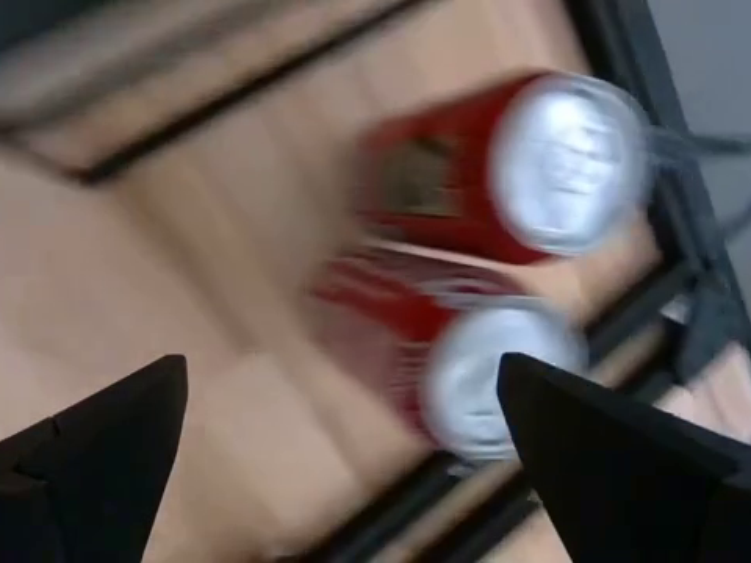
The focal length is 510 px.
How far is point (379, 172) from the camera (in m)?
0.223
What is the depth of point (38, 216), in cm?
22.7
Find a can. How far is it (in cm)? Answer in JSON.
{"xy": [504, 174], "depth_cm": 15.5}
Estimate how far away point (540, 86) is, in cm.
15.4
